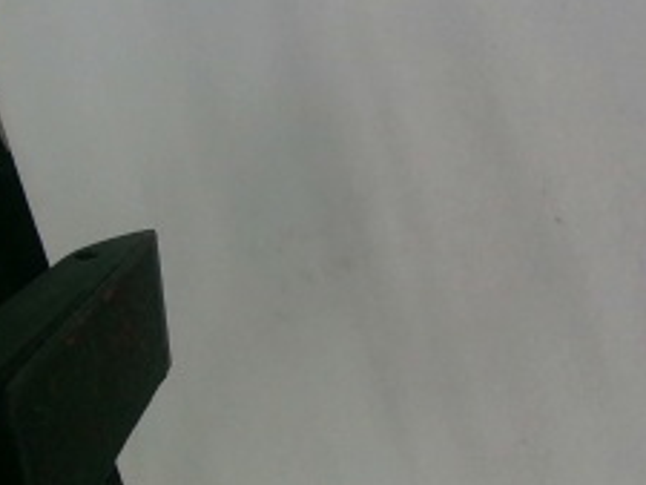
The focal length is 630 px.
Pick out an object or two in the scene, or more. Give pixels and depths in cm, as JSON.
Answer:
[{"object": "white sheet", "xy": [423, 93], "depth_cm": 16.5}]

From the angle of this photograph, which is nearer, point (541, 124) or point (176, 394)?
point (541, 124)

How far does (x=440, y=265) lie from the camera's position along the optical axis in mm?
171

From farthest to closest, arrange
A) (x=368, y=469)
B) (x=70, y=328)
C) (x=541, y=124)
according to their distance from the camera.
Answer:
(x=368, y=469)
(x=541, y=124)
(x=70, y=328)

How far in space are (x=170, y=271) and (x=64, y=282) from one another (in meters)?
0.10

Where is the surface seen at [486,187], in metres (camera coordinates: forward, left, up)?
(0.166, -0.045, 0.015)

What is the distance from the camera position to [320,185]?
173 millimetres

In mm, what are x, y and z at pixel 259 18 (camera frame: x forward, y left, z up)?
(169, 17, 61)

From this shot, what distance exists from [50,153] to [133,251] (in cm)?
10.8

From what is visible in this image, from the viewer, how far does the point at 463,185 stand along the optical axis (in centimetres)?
16.7

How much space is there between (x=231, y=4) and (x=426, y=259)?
87mm

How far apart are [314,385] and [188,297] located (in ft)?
0.14

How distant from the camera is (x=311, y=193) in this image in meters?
0.17

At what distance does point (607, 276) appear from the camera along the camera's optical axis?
6.44 inches

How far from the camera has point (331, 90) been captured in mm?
169

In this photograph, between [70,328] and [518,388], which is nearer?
[70,328]

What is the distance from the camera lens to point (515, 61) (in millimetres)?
160

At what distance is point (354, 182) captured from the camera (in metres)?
0.17
